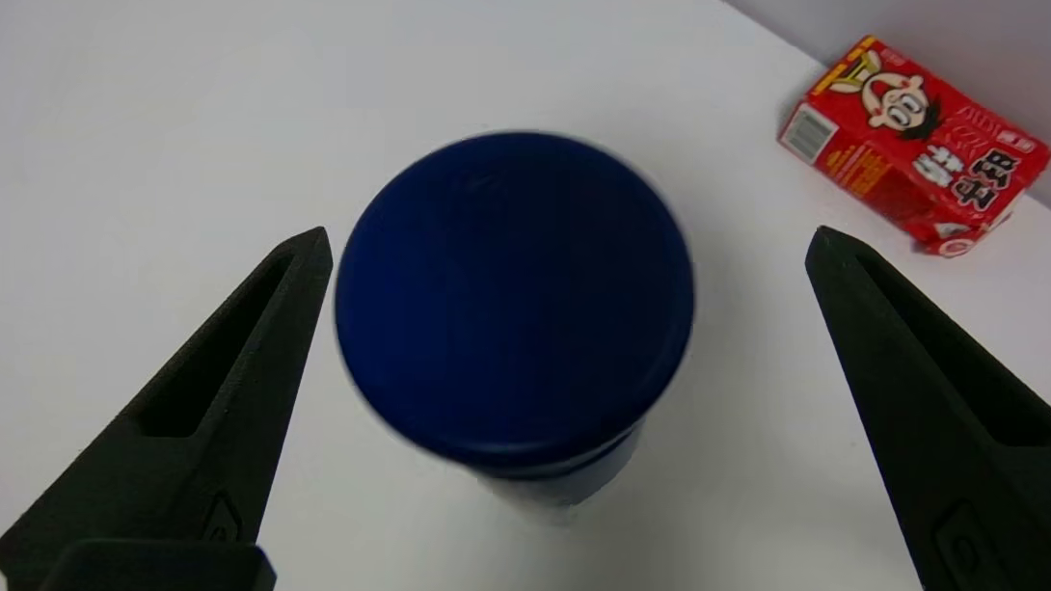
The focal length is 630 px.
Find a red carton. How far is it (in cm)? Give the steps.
Location: (914, 150)
Edge pixels: (823, 76), (1008, 216)
Size in pixels = √((1008 − 823)² + (216 − 76)²) = 232 px
True size ≈ 9.4 cm
Depth = focal length × true size / size in pixels = 630 × 9.4 / 232 = 25.5 cm
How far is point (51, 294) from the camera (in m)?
0.308
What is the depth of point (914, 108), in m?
0.271
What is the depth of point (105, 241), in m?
0.319
